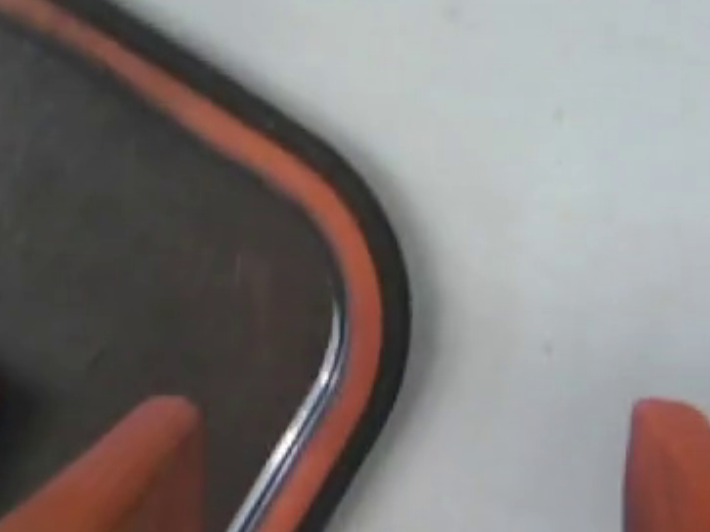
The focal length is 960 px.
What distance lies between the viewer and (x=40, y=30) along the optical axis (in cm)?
17.7

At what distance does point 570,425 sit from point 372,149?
0.067 metres

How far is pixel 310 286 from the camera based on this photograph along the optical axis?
0.614 ft

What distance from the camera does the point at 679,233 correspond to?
187 millimetres

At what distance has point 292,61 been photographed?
0.184 meters

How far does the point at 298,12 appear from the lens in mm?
183

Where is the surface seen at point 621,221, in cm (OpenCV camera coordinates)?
(5.2, -0.9, 18.7)

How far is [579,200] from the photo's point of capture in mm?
186

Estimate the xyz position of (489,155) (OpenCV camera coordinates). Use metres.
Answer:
(0.026, -0.022, 0.185)

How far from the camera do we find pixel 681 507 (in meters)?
0.099

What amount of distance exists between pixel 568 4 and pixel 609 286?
5.6cm

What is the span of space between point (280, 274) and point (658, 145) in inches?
3.07

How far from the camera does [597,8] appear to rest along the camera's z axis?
182mm

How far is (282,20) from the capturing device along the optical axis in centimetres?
18.3

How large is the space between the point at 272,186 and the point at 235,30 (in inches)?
1.22

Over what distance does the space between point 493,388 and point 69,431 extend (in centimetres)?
8.1

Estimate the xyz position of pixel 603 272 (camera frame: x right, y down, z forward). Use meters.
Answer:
(0.049, 0.001, 0.188)

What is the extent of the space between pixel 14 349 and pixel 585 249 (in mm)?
111
